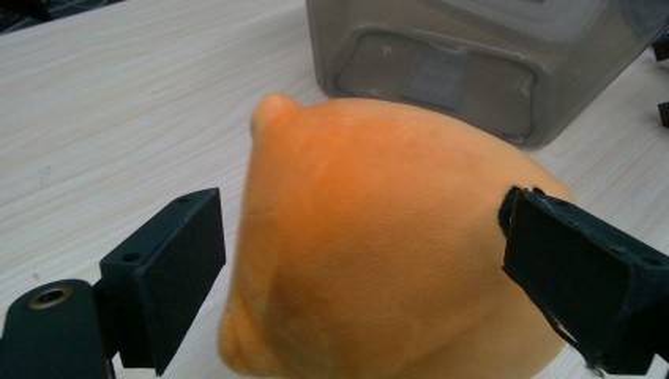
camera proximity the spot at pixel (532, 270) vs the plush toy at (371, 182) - the spot at pixel (532, 270)
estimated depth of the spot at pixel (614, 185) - 24.5 cm
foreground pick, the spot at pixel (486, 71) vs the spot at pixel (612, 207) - the spot at pixel (612, 207)
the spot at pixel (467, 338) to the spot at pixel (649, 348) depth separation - 4.8 cm
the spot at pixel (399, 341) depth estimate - 11.2 cm
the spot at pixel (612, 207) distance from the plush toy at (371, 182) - 21.5 cm
